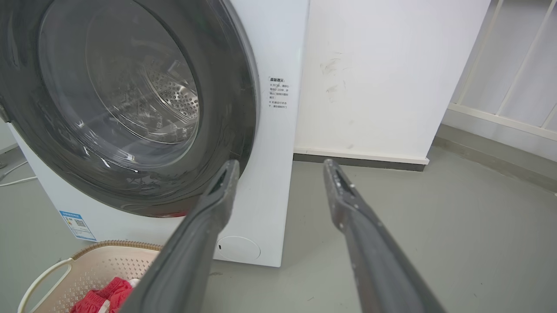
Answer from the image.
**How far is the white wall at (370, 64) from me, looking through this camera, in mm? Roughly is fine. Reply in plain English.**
The white wall at (370, 64) sits 816 millimeters from the camera.

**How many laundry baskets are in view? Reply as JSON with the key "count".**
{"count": 1}

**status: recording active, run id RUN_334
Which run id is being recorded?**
The run id is RUN_334.

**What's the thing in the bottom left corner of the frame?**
It's a beige perforated basket with a handle and some red fabric inside.

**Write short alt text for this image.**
A robot gripper faces a white front-loading washing machine with a basket of red fabric on the grey floor.

